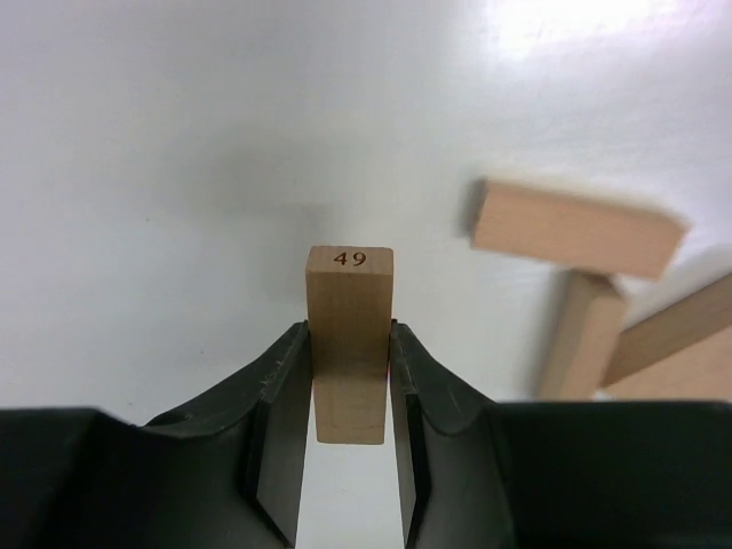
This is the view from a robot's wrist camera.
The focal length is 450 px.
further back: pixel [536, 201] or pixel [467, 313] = Pixel [467, 313].
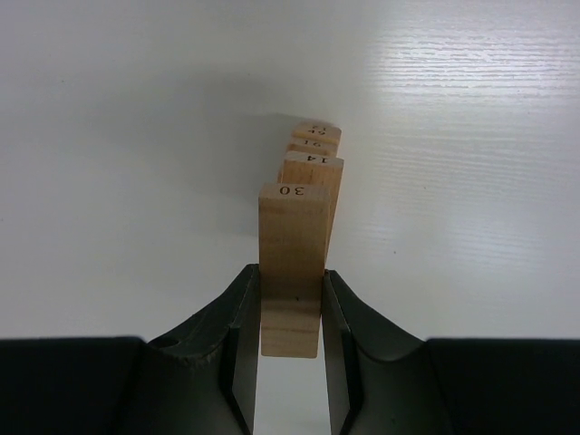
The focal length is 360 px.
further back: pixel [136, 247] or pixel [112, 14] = Pixel [136, 247].
